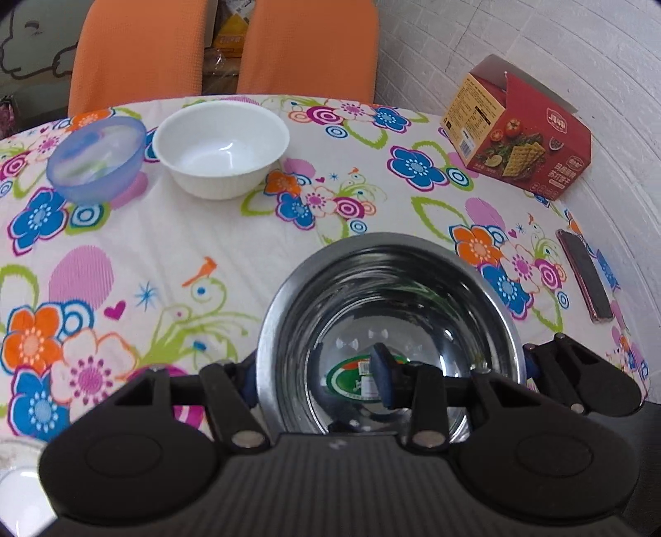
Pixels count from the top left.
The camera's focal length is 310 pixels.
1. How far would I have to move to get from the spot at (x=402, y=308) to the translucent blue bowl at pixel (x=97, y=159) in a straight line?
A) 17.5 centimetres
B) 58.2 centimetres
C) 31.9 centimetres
C
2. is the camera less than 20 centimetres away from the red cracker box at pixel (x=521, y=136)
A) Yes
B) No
B
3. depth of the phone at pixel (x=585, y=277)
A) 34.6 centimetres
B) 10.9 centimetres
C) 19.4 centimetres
A
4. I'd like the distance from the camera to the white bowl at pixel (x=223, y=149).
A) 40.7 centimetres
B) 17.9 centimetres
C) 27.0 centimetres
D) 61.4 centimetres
C
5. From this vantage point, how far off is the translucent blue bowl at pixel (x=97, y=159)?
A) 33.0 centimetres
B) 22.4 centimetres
B
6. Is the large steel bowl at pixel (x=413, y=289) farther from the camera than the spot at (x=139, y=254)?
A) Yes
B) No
B
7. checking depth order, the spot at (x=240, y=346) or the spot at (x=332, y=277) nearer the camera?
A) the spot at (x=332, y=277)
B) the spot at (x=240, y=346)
A
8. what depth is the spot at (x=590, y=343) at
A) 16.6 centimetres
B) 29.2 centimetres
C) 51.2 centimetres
B
